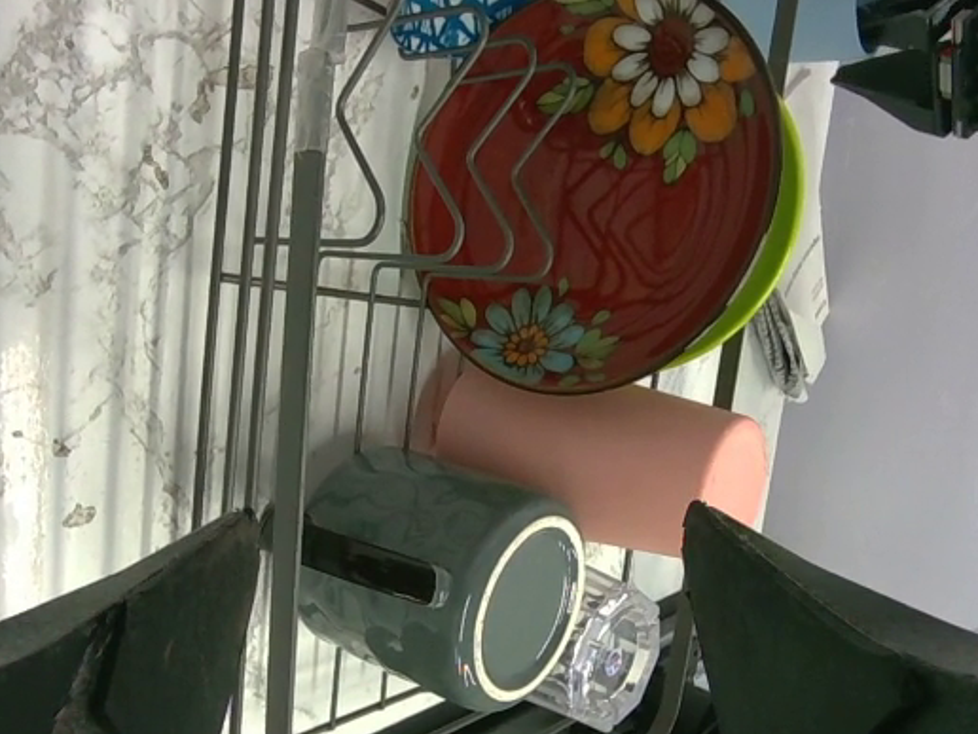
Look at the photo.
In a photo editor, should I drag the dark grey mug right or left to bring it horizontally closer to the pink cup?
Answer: right
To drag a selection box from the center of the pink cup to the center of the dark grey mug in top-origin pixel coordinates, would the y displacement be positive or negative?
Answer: positive
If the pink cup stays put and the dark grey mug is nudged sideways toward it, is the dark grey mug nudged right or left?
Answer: right
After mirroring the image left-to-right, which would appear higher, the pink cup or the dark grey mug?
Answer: the pink cup
